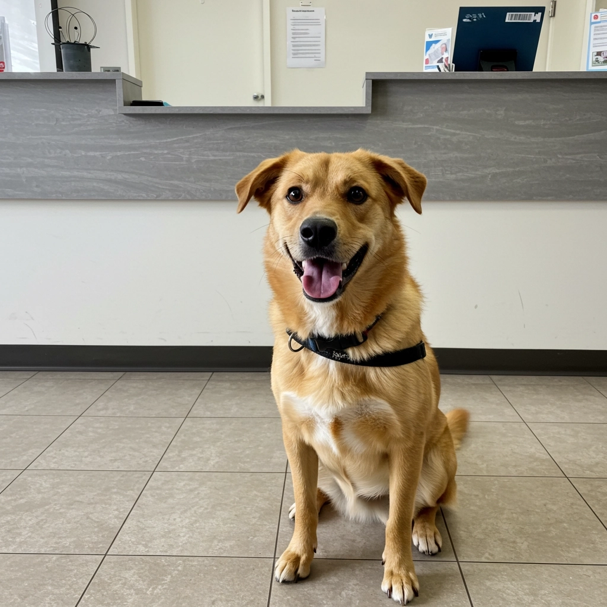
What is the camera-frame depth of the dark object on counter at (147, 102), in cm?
254.5
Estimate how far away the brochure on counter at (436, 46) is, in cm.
276.8
